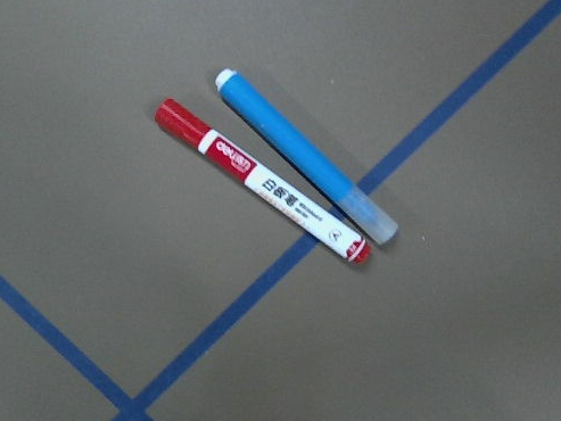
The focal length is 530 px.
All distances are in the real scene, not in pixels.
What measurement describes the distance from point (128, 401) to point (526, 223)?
0.253 meters

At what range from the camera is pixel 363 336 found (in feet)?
1.003

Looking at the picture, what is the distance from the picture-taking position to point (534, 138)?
0.984 ft

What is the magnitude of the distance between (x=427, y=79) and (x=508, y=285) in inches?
4.98

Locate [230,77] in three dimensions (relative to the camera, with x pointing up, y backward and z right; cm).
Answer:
(7.3, -29.0, -2.8)

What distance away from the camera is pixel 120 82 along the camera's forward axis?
30.1 cm

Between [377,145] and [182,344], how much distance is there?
0.162m

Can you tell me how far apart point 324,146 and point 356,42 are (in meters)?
0.061

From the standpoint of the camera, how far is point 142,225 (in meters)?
0.305

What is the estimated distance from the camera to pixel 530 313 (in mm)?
304

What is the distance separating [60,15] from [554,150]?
0.960 ft

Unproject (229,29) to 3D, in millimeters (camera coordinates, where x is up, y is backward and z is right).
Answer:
(104, -299, -29)

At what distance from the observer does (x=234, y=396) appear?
30.8 cm

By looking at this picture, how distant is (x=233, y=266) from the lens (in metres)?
0.305

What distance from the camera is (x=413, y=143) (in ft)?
0.987

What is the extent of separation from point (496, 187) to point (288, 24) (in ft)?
0.493

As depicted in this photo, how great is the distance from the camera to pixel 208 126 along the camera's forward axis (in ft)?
0.961

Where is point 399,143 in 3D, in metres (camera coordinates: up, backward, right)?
(0.038, -0.301, 0.068)
